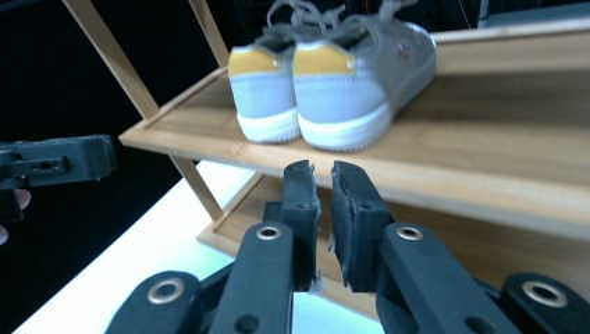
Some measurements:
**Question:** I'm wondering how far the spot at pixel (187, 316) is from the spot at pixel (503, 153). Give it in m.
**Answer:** 0.174m or so.

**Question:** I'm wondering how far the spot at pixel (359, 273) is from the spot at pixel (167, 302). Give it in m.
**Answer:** 0.049m or so.

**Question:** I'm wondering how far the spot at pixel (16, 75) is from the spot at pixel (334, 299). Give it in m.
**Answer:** 1.056m or so.

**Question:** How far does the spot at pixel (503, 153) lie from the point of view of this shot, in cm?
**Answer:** Around 16.1cm.

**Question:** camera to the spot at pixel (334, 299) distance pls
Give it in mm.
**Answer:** About 314mm.

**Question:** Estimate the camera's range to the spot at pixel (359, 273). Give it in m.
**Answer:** The camera is 0.080m from the spot at pixel (359, 273).

